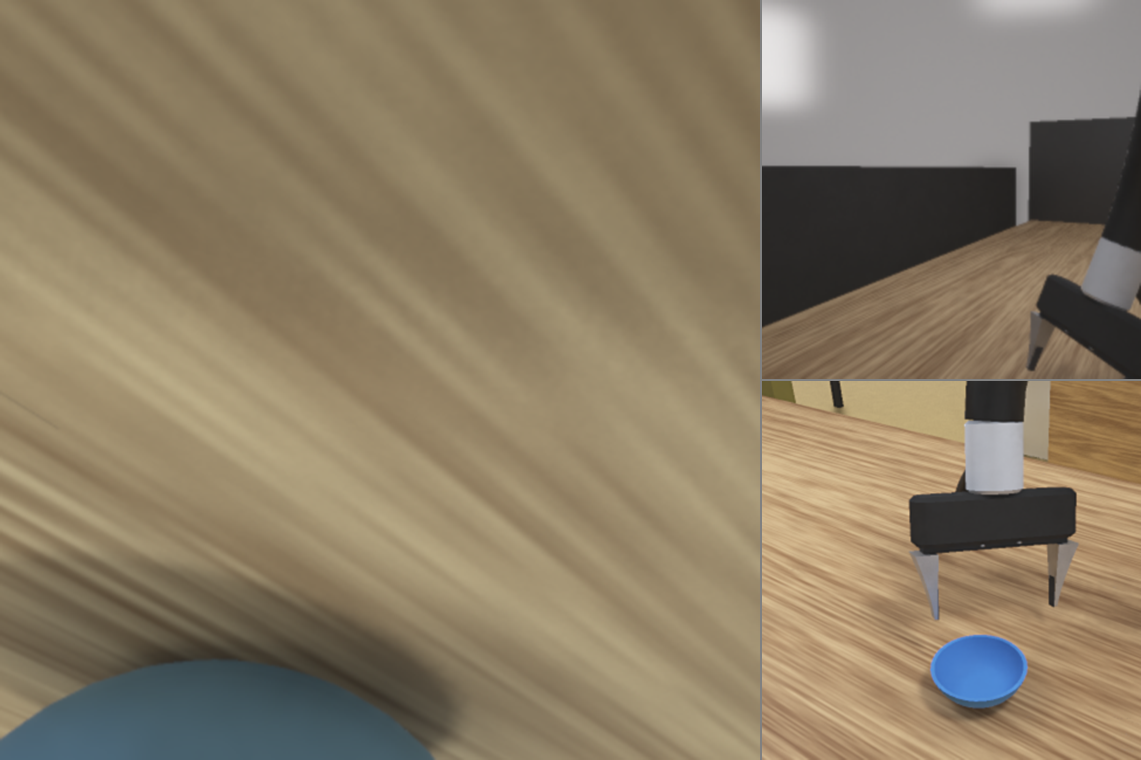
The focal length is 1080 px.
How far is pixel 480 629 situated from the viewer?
0.441 feet

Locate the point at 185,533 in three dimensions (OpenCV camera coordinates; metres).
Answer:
(-0.022, 0.018, 0.126)

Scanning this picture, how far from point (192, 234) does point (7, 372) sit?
3.1 centimetres

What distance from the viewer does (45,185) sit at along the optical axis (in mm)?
83

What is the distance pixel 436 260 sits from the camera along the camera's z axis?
81mm

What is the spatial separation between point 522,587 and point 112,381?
51 millimetres

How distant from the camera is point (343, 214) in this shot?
3.11 inches

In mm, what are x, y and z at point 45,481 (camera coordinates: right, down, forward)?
(-36, 11, 122)

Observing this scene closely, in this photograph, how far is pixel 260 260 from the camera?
0.279 feet

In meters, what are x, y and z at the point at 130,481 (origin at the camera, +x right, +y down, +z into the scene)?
(-0.027, 0.011, 0.119)

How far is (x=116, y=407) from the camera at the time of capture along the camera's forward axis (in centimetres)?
10.7

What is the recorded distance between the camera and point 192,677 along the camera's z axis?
0.474 ft

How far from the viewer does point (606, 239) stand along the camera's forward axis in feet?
0.25

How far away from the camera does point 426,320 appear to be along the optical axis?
8.7 cm
